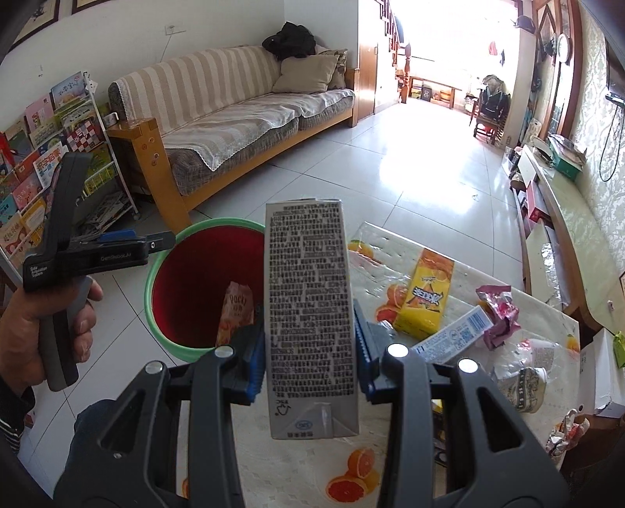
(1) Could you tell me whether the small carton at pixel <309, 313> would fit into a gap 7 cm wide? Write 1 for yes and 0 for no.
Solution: 1
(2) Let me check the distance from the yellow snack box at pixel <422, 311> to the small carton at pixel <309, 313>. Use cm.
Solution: Approx. 22.7 cm
